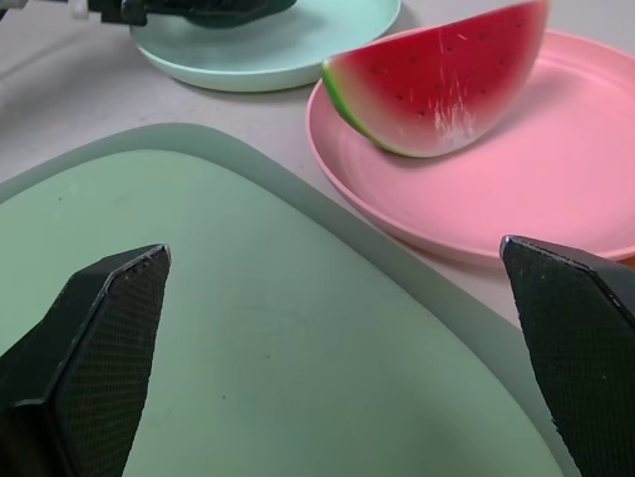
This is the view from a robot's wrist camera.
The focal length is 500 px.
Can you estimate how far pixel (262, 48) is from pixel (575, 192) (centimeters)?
Estimated: 22.6 centimeters.

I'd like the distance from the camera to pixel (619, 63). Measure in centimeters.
Maybe 28.2 centimeters.

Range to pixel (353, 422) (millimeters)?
Depth: 178 millimeters.

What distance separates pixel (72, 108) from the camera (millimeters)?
Approximately 320 millimeters.

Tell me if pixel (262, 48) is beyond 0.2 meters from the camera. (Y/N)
Y

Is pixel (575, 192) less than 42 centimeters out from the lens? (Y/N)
Y

